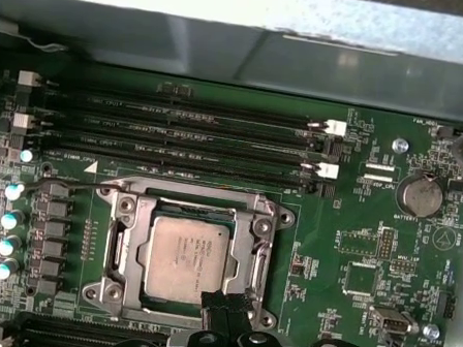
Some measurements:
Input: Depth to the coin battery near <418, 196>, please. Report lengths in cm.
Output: It's 20.5 cm away.
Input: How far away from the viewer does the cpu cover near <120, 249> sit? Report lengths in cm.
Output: I'd estimate 20.8 cm.
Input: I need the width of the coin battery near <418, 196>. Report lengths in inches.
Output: That'd be about 0.9 in.
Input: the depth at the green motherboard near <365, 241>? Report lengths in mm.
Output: Somewhere near 213 mm.
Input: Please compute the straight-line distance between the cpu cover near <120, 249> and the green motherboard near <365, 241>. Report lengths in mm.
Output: I'd say 127 mm.
